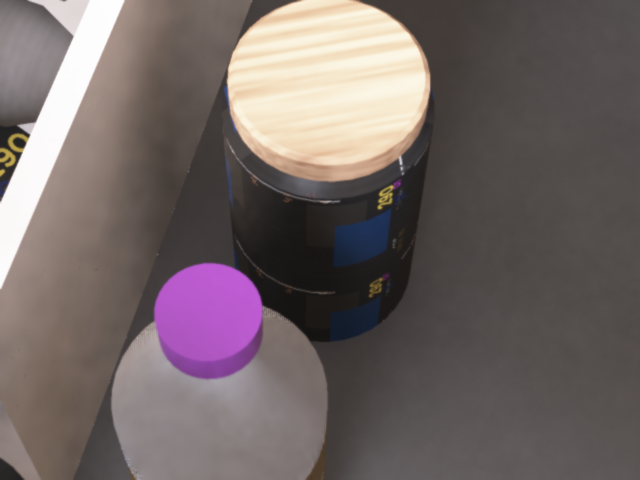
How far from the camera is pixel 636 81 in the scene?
0.68 m

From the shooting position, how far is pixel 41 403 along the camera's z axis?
0.51m

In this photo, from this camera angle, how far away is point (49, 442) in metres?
0.53

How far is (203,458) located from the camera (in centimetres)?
41.6

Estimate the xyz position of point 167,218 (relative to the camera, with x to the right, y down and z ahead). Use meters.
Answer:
(-0.069, -0.010, 0.631)

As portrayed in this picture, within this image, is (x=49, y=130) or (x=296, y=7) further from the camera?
(x=296, y=7)

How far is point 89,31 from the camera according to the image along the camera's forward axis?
477 mm

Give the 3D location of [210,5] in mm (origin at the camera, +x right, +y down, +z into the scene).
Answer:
(-48, -103, 612)

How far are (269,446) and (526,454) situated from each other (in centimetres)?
19.7

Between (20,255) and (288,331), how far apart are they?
8.9 centimetres

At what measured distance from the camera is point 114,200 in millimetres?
535

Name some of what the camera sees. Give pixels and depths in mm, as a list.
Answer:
- jar (327, 162): 478 mm

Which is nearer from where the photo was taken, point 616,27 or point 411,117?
point 411,117

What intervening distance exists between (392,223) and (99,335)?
13.0 centimetres

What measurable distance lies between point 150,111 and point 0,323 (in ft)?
0.47

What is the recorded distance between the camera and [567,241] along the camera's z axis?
0.63m

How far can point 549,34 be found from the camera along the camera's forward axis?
0.69m

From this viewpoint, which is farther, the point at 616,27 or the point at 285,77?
the point at 616,27
